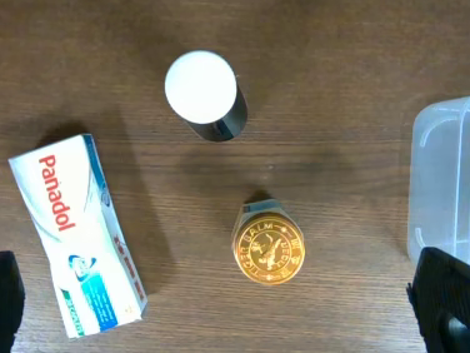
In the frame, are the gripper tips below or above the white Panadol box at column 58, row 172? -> In the frame, the gripper tips are below the white Panadol box at column 58, row 172.
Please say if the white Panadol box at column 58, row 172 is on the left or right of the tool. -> Pretty sure it's left.
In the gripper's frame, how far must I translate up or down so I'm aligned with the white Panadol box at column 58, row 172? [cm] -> The gripper should go 6.3 cm down.
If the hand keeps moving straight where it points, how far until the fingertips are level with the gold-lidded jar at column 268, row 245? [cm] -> 10.3 cm or so.
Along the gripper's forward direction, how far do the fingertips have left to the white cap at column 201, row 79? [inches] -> Close to 3.6 in.
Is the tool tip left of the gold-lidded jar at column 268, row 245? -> yes
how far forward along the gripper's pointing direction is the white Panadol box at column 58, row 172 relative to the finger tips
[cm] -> 14.4 cm from the fingertips.
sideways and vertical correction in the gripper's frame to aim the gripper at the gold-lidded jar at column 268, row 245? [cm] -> Move the gripper 2.7 cm right and 8.5 cm down.
